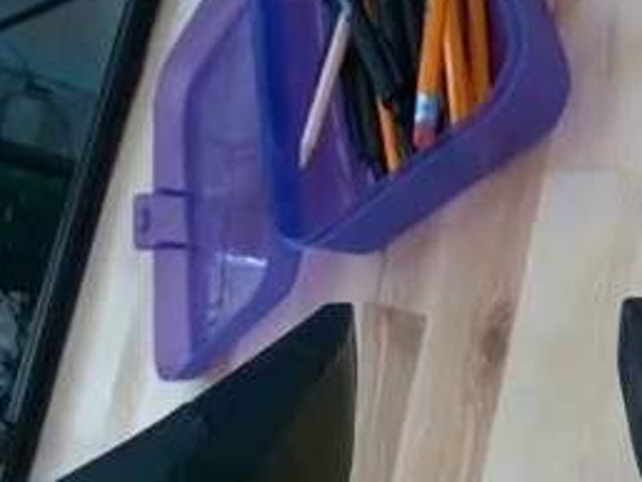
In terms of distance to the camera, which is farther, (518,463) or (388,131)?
(388,131)

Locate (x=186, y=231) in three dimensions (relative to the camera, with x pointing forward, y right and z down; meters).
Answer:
(0.493, -0.078, -0.007)

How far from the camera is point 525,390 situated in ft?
0.895

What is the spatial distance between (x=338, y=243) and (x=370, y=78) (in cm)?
7.6

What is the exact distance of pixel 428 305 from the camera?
1.047 ft

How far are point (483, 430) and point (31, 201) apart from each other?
290.1 centimetres

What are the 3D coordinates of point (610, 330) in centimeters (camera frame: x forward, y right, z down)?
(25.1, 9.3, 2.9)

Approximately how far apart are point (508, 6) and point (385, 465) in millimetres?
180

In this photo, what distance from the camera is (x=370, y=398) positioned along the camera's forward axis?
0.335m

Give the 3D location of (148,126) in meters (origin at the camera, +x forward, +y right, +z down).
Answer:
(0.584, -0.119, -0.081)

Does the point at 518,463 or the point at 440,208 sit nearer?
the point at 518,463

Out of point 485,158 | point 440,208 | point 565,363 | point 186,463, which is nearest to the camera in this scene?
point 186,463

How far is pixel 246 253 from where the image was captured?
17.40 inches

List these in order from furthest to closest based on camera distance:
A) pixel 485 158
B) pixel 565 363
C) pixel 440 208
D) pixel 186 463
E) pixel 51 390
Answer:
pixel 51 390
pixel 440 208
pixel 485 158
pixel 565 363
pixel 186 463

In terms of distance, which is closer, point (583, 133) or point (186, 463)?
point (186, 463)

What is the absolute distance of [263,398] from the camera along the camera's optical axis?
0.256 ft

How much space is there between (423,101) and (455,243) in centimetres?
6.7

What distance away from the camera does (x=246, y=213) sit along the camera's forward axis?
0.451 meters

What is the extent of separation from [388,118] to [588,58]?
0.095 m

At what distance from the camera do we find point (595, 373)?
0.252 metres

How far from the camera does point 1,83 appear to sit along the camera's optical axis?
3.247 metres

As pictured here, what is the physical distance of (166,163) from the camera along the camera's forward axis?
52.0 cm

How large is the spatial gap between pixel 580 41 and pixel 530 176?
0.053 metres
